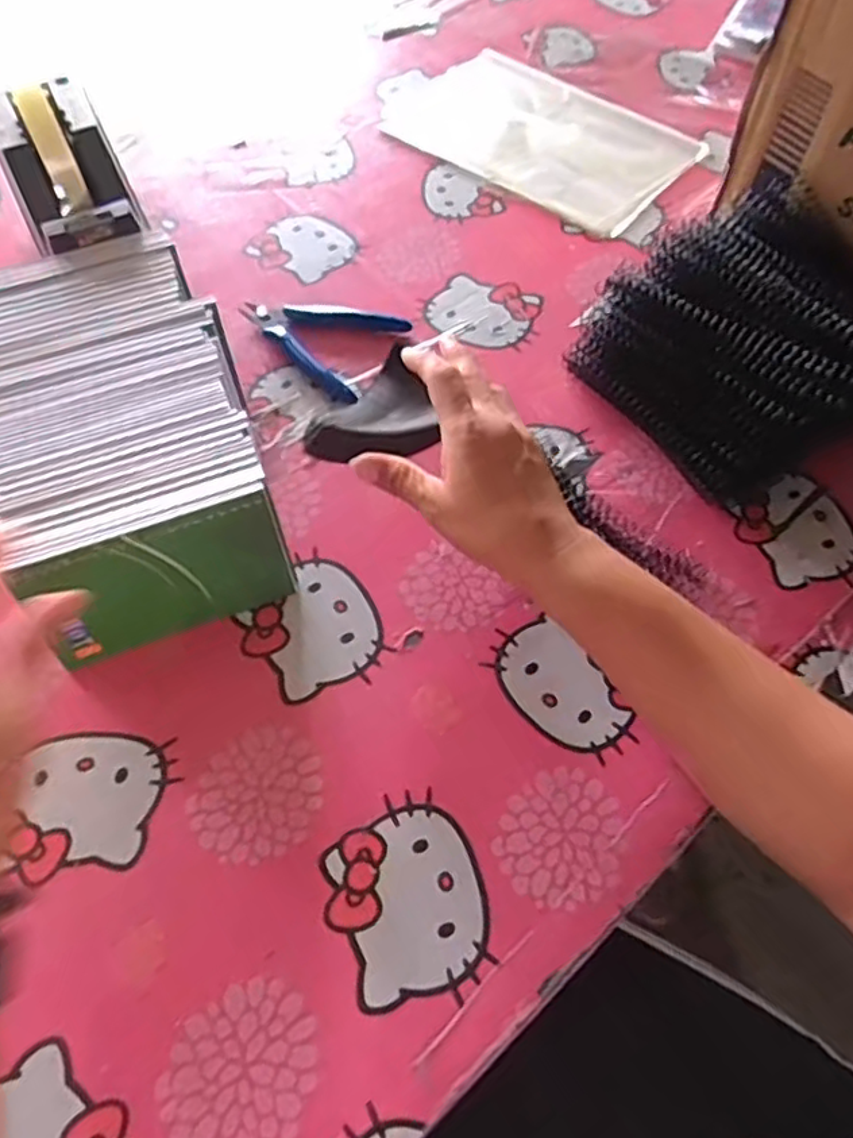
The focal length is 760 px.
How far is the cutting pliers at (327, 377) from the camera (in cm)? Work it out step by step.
Edges: (251, 321), (410, 322)
Actual size across the view ≈ 11.5 cm
Size in pixels = sqrt((410 - 251)^2 + (322 - 321)^2) = 159 px
Depth = focal length * actual size / size in pixels = 760 * 11.5 / 159 = 55.0 cm
